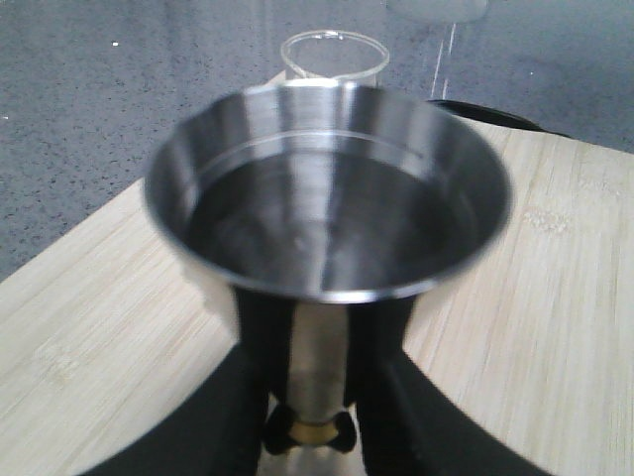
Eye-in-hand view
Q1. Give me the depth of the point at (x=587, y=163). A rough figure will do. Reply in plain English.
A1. 273 millimetres.

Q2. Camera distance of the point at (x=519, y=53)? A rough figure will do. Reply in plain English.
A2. 431 millimetres, roughly.

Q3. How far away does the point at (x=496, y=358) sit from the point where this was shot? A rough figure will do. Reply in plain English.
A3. The camera is 177 millimetres from the point at (x=496, y=358).

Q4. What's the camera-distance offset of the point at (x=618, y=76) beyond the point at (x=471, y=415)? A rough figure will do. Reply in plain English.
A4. I'd say 241 millimetres.

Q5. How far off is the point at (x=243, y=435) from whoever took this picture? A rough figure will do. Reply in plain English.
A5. Its depth is about 72 millimetres.

